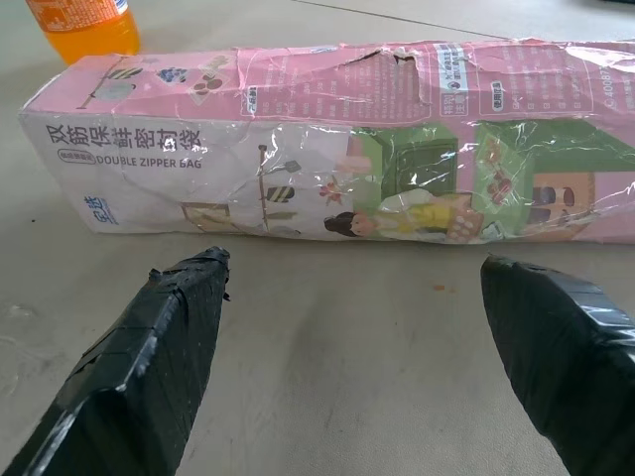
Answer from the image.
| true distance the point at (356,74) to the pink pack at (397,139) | 0.03 m |
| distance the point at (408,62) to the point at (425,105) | 0.02 m |
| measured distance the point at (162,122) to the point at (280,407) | 0.11 m |
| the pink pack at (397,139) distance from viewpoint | 0.13 m |
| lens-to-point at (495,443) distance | 0.11 m |
